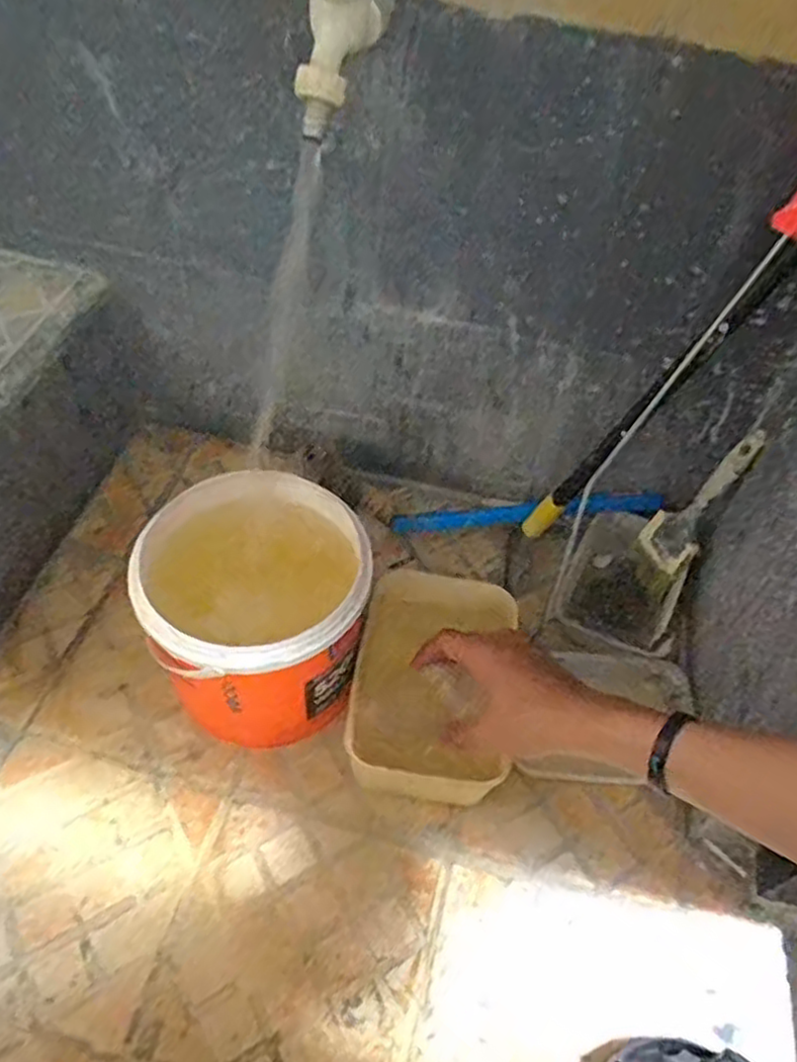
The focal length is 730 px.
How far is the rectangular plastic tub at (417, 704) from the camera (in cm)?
65.6
